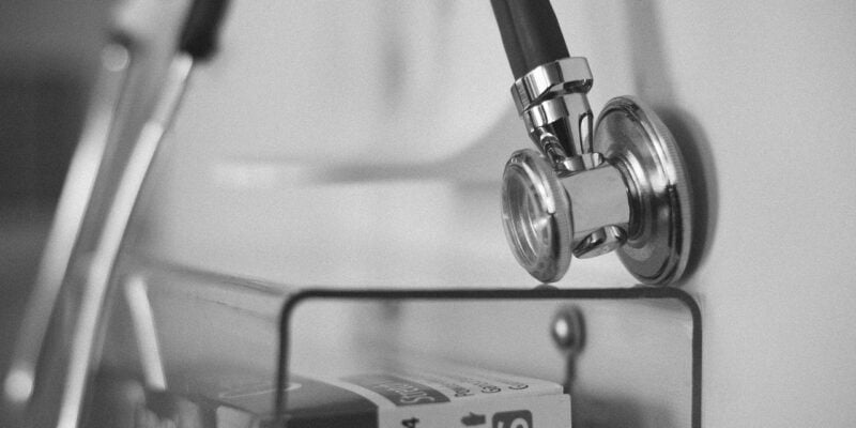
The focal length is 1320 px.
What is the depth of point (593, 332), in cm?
29.8
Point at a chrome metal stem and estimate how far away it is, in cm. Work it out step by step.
Position in the image: (559, 112)
Endpoints: (546, 63), (576, 172)
Apparent size = √((576 - 546)² + (172 - 63)²) = 113 px
Actual size ≈ 2.4 cm
Distance from the camera = focal length · actual size / apparent size = 1320 · 2.4 / 113 = 28.0 cm
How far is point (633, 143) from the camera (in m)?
0.29
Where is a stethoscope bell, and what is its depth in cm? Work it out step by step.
Position in the image: (604, 200)
Endpoints: (505, 228), (685, 179)
Apparent size = √((685 - 505)² + (228 - 179)²) = 187 px
Actual size ≈ 4.0 cm
Distance from the camera = focal length · actual size / apparent size = 1320 · 4.0 / 187 = 28.2 cm
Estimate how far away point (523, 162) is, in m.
0.27
